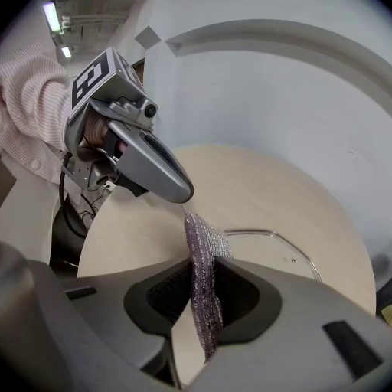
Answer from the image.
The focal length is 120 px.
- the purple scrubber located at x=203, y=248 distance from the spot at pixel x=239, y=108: 89 cm
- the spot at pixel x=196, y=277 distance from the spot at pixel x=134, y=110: 18 cm
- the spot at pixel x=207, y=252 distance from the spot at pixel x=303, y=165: 79 cm
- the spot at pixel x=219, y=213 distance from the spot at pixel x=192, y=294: 17 cm
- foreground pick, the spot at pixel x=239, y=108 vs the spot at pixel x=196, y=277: The spot at pixel x=196, y=277
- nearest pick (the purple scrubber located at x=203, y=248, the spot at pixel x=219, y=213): The purple scrubber located at x=203, y=248
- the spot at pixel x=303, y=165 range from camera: 51 cm
